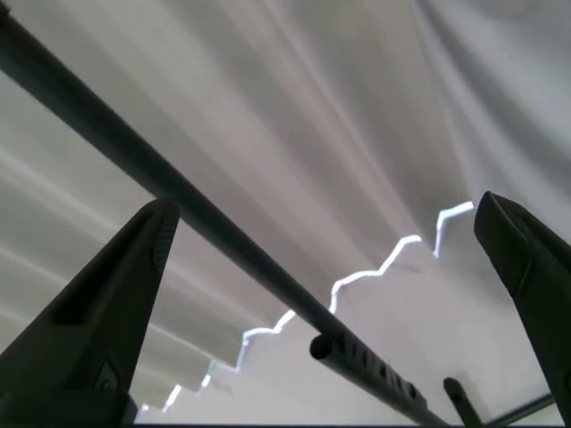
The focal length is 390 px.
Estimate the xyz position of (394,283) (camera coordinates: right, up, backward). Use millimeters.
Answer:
(348, -222, -1223)

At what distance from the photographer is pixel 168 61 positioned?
763mm

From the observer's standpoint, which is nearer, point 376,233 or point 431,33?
point 431,33

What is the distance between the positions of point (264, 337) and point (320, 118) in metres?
0.834

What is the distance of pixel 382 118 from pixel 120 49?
589mm

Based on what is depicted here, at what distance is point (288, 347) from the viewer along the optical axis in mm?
1302

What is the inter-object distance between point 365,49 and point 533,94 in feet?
1.752

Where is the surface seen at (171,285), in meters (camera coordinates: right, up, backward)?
(-0.330, -0.210, -1.136)

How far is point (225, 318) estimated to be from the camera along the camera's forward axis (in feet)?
4.223

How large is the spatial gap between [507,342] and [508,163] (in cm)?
68.0

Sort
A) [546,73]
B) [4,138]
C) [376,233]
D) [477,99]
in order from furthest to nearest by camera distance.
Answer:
[376,233] → [4,138] → [477,99] → [546,73]

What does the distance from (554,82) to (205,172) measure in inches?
28.88

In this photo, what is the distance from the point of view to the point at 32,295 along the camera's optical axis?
1.042 m

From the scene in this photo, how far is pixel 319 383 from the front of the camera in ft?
3.808

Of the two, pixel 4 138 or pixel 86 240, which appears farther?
pixel 86 240

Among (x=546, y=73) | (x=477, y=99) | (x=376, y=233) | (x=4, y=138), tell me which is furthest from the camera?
(x=376, y=233)

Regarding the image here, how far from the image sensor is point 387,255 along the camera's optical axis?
4.119 ft

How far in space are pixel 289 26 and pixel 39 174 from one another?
2.033 ft

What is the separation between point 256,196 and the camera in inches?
39.80

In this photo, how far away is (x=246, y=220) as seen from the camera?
1.034m

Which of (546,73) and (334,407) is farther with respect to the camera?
(334,407)

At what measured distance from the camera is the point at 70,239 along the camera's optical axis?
965 mm

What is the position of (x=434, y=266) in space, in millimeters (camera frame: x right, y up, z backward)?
(460, -163, -1175)
